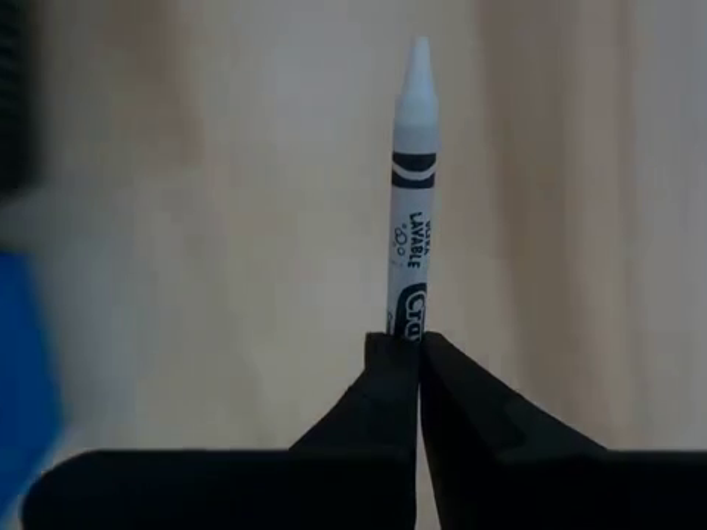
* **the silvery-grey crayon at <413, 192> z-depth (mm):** 84
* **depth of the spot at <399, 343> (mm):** 98
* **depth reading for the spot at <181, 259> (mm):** 199
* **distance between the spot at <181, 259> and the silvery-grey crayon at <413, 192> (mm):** 141
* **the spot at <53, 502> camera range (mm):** 37
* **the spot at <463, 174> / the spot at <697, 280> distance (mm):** 100
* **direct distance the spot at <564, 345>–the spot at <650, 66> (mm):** 107
